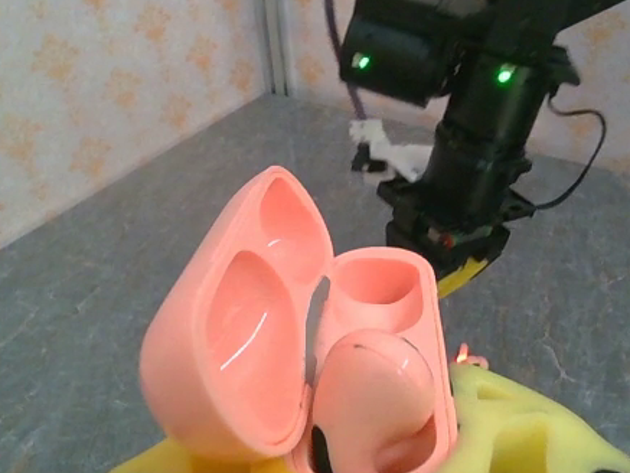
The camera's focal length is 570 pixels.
* **the open coral-pink charging case at 326,382 distance from lens:** 7.2 cm
* **point 454,245 distance to camera:** 35.3 cm
* **measured depth of point 525,81:** 30.3 cm
* **point 10,84 observed depth:** 60.6 cm
* **point 490,255 vs point 307,137 farther:** Point 307,137
* **point 64,315 distance from viewpoint:** 54.2 cm
* **camera range to point 303,313:** 8.7 cm
* **the open coral-pink charging case at 326,382 / point 490,255 distance:** 34.2 cm
